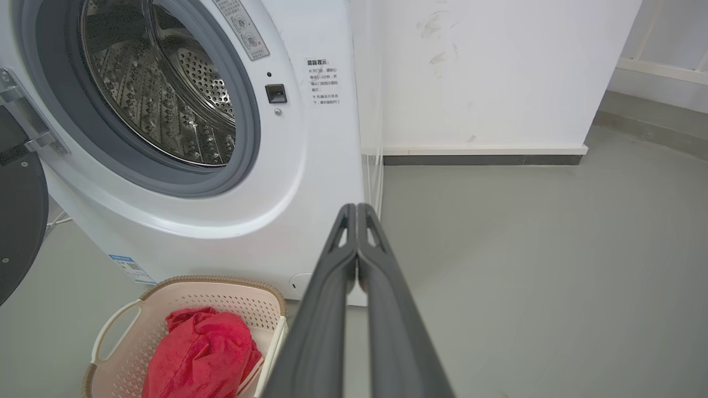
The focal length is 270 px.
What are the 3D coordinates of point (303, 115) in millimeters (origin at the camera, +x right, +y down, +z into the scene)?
(-57, -95, 322)

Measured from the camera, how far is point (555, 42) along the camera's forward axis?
0.708 metres

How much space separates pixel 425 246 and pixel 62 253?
1.147m

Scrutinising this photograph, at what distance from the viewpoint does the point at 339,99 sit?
301mm

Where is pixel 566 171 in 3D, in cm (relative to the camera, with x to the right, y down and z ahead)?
(72.9, -8.2, 90.2)

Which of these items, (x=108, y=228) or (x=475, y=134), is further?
(x=475, y=134)

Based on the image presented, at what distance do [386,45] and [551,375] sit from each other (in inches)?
33.66

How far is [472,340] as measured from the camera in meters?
0.531

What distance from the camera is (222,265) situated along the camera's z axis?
1.809 ft

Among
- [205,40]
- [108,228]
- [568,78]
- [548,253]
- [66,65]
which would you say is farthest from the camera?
[568,78]

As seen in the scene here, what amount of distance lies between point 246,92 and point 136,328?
0.489 meters

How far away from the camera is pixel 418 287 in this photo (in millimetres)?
635

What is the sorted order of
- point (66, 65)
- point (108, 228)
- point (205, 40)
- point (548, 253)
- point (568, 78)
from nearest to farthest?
point (205, 40) → point (66, 65) → point (108, 228) → point (548, 253) → point (568, 78)

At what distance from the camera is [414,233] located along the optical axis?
2.524ft

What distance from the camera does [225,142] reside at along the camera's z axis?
0.758 metres

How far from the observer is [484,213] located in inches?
31.52

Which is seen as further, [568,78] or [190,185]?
[568,78]

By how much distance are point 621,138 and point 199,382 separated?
1.521 m

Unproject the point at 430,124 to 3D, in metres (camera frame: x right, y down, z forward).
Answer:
(0.265, -0.244, 0.921)

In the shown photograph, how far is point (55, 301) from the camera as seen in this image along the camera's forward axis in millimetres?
693

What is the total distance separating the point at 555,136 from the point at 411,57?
1.766 ft

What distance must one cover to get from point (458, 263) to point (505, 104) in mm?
524

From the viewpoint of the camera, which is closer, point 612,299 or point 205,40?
point 205,40
